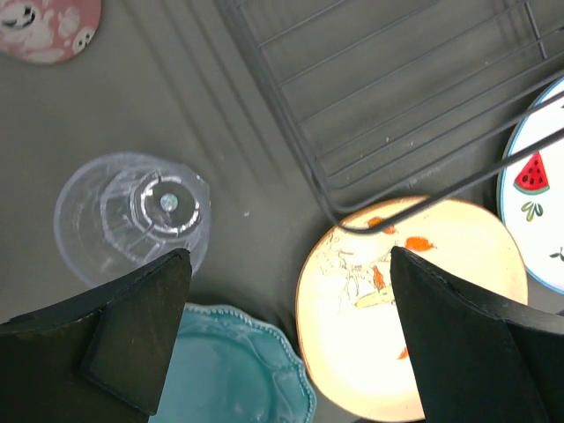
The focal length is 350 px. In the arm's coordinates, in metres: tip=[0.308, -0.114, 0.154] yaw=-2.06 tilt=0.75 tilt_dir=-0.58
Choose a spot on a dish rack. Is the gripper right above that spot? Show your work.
Dish rack: pixel (394, 97)
Where the gripper would land: (276, 214)
Offset right in the image ≈ 0.095 m
Offset up in the image ≈ 0.094 m
Image right, in the arm's axes = (cos(yaw), sin(yaw)) = (cos(-2.06), sin(-2.06)) = (-0.470, -0.883)
Image up, in the arm's axes = (-sin(yaw), cos(yaw)) = (0.883, -0.470)
Move = offset right * image right + offset up * image up = 0.095 * (-0.470, -0.883) + 0.094 * (0.883, -0.470) = (0.038, -0.128) m
Target = tip + move = (0.308, -0.114) + (0.038, -0.128) = (0.346, -0.242) m
Distance to move = sqrt(0.038^2 + (-0.128)^2) = 0.134 m
Lined up (within 0.02 m)? 0.134 >= 0.02, so no
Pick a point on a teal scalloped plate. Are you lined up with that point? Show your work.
Teal scalloped plate: pixel (235, 370)
Where the gripper would land: (276, 214)
Offset right in the image ≈ -0.036 m
Offset up in the image ≈ -0.136 m
Image right, in the arm's axes = (cos(yaw), sin(yaw)) = (cos(-2.06), sin(-2.06)) = (-0.470, -0.883)
Image up, in the arm's axes = (-sin(yaw), cos(yaw)) = (0.883, -0.470)
Move = offset right * image right + offset up * image up = -0.036 * (-0.470, -0.883) + (-0.136) * (0.883, -0.470) = (-0.103, 0.096) m
Target = tip + move = (0.308, -0.114) + (-0.103, 0.096) = (0.205, -0.018) m
Distance to move = sqrt((-0.103)^2 + 0.096^2) = 0.141 m
Lined up (within 0.02 m)? 0.141 >= 0.02, so no
